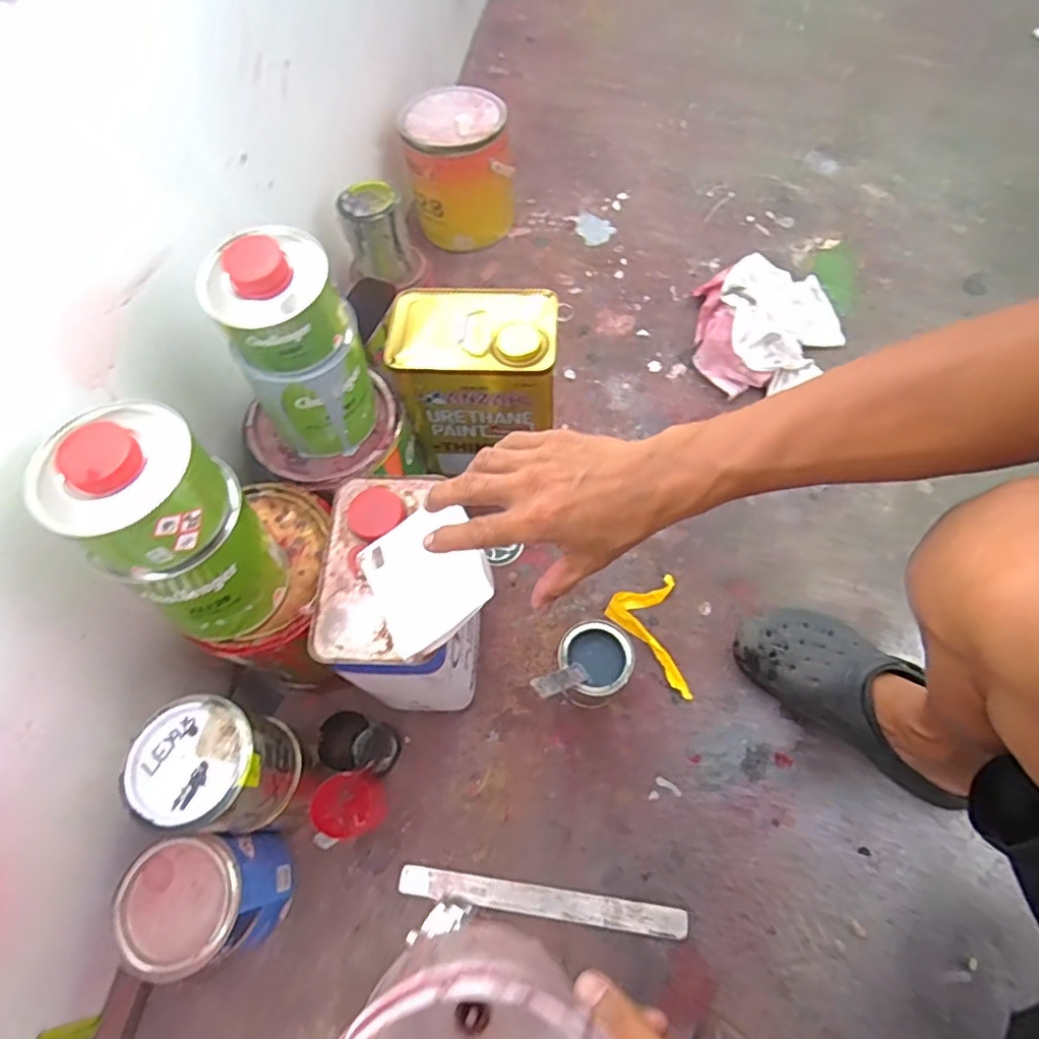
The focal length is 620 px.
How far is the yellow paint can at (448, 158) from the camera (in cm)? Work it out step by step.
Endpoints: (448, 86), (466, 252)
Real span ≈ 25.6 cm
Span in the image = √((466 − 448)² + (252 − 86)²) = 167 px
Depth = focal length × real span / span in the image = 620 × 25.6 / 167 = 95.0 cm
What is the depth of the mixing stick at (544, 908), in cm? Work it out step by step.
Endpoints: (399, 878), (689, 926)
Real span ≈ 29.1 cm
Span in the image = √((689 − 399)² + (926 − 878)²) = 294 px
Depth = focal length × real span / span in the image = 620 × 29.1 / 294 = 61.4 cm
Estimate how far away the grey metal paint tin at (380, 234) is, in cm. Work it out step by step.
Endpoints: (356, 182), (399, 290)
Real span ≈ 14.4 cm
Span in the image = √((399 − 356)² + (290 − 182)²) = 116 px
Depth = focal length × real span / span in the image = 620 × 14.4 / 116 = 77.0 cm
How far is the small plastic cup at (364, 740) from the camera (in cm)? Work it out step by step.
Endpoints: (317, 743), (402, 743)
Real span ≈ 8.4 cm
Span in the image = 402 − 317 = 85 px
Depth = focal length × real span / span in the image = 620 × 8.4 / 85 = 61.3 cm
